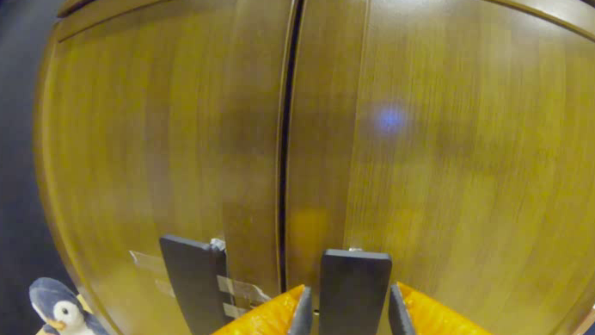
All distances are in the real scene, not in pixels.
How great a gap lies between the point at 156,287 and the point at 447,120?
24.0 centimetres

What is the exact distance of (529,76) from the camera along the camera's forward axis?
98mm

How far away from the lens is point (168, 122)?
0.14 meters

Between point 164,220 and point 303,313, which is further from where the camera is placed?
point 164,220

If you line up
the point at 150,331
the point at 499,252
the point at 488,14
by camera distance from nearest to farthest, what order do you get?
the point at 488,14 < the point at 499,252 < the point at 150,331

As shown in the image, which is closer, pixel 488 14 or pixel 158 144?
pixel 488 14

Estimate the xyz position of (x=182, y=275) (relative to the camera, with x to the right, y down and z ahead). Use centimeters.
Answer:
(-6.2, 6.1, 12.5)

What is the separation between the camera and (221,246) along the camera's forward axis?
153mm

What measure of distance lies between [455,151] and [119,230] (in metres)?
0.23

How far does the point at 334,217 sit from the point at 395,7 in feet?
0.41

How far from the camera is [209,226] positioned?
15.4 centimetres

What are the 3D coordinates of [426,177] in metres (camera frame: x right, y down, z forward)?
(0.062, 0.005, 0.123)

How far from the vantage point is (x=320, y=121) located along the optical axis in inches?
4.99

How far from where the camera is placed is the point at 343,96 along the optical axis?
0.12 m

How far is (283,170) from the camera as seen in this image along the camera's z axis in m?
0.14

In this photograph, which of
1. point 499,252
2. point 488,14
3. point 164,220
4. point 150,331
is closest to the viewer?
point 488,14

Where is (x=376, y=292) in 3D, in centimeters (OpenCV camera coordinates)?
(3.5, 6.6, 11.2)

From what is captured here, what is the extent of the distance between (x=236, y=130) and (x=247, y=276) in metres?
0.10

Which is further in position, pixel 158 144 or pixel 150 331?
pixel 150 331

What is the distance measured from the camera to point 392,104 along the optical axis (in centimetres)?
11.9

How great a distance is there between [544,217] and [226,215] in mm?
187

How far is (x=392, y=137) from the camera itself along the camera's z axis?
123 millimetres

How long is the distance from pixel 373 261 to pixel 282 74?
0.346ft
